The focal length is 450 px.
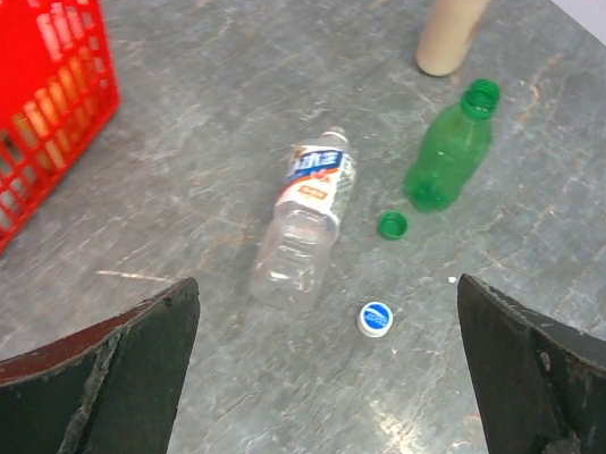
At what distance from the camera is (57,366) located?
0.082 metres

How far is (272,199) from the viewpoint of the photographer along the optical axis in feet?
1.557

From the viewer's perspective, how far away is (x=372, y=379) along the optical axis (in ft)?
1.284

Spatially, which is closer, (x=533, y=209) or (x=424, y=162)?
(x=424, y=162)

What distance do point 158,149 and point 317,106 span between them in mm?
190

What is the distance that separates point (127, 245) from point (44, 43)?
0.183 meters

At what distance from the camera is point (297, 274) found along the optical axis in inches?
15.11

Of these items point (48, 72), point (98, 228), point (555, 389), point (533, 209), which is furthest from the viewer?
point (533, 209)

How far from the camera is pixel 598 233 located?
1.573ft

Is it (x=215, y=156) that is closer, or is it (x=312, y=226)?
(x=312, y=226)

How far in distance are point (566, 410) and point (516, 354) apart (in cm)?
2.1

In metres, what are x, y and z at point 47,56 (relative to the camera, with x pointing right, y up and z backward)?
(-0.206, 0.138, -0.373)

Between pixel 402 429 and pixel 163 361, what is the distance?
0.313m

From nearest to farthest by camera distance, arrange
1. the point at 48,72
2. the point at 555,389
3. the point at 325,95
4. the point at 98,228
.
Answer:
the point at 555,389, the point at 48,72, the point at 98,228, the point at 325,95

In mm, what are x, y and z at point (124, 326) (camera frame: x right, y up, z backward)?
(-41, -23, -104)

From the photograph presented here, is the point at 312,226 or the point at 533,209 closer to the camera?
the point at 312,226

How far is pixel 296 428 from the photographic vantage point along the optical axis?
370 millimetres

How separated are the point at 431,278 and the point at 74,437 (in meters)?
0.400

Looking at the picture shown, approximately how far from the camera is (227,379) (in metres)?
0.386

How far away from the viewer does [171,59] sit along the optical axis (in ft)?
1.838

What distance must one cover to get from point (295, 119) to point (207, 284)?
8.76 inches

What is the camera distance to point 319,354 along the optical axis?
1.312ft

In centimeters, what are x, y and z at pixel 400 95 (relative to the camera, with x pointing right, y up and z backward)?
(12.3, 16.6, -55.8)
